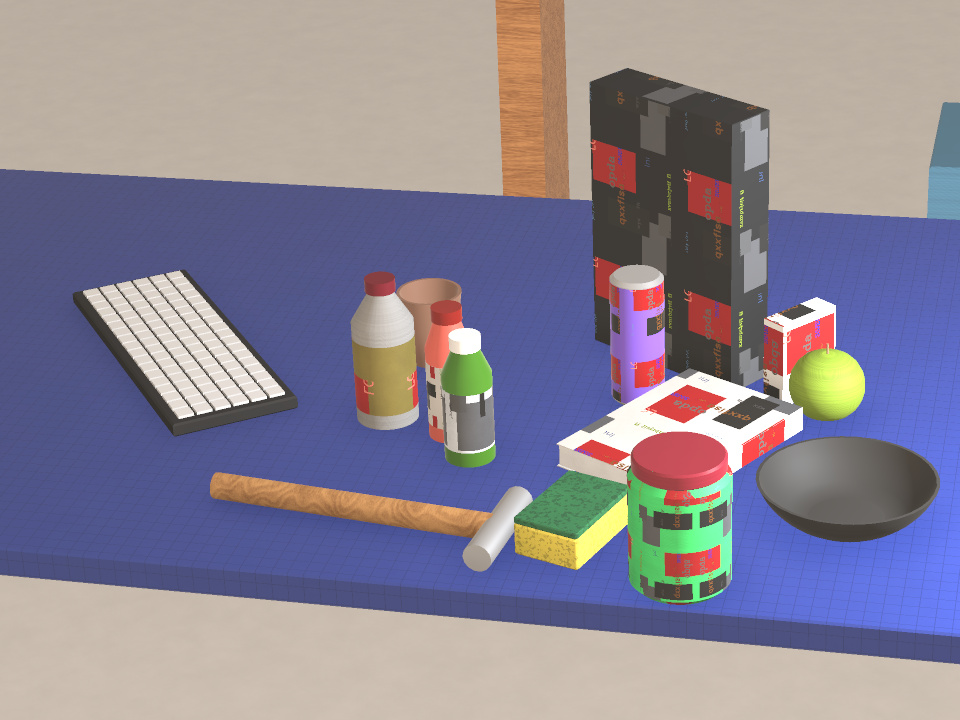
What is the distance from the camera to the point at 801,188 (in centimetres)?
530.1

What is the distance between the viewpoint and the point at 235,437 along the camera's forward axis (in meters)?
2.44

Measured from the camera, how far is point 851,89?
19.135ft

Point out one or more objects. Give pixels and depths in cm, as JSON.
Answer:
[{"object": "book", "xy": [686, 410], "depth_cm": 239.6}, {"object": "bowl", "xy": [847, 487], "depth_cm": 228.3}]

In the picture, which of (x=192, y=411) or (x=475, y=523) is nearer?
(x=475, y=523)

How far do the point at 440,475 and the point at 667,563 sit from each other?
32.1 centimetres

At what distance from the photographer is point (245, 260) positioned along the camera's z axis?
9.265 ft

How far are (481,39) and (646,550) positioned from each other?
14.009 feet

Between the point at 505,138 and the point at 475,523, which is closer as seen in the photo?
the point at 475,523

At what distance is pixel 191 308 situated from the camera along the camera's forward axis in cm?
267.2

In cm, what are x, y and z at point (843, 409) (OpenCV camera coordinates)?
(34.8, 4.7, 238.6)

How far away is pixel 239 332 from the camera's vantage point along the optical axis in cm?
262.0

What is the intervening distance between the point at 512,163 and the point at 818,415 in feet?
4.63

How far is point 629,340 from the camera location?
2424 millimetres

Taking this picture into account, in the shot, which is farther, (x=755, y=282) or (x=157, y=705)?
(x=157, y=705)

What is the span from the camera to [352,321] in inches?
95.03

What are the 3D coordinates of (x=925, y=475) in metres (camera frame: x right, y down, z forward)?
(0.401, 0.104, 2.242)

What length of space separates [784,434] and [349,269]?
0.62 metres
